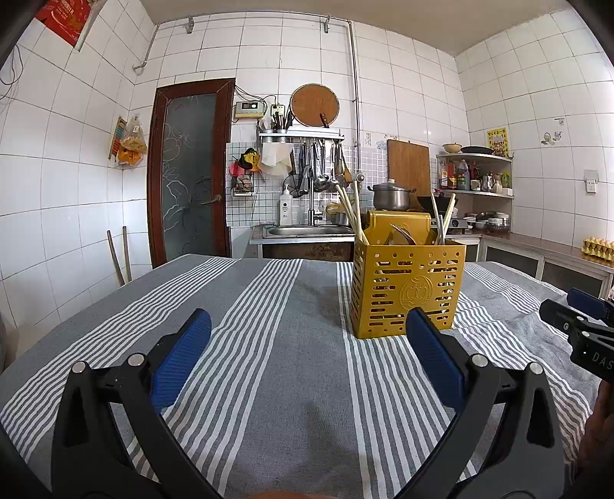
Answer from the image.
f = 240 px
Q1. Would you say the spot at pixel column 391, row 242 sits under 610 millimetres away from the camera? Yes or no?
A1. yes

Q2. Looking at this photo, what's the depth of the spot at pixel column 398, row 72?
A2. 1620 millimetres

Q3. How far away from the viewer does the spot at pixel column 328, row 240 sit?
A3. 1141 millimetres

Q4. Does the camera see the spot at pixel column 206, row 225 at a greater distance than the spot at pixel column 332, row 274? Yes or no?
A4. yes

Q5. How far does the camera sit from the spot at pixel column 234, row 286?
A5. 459 millimetres

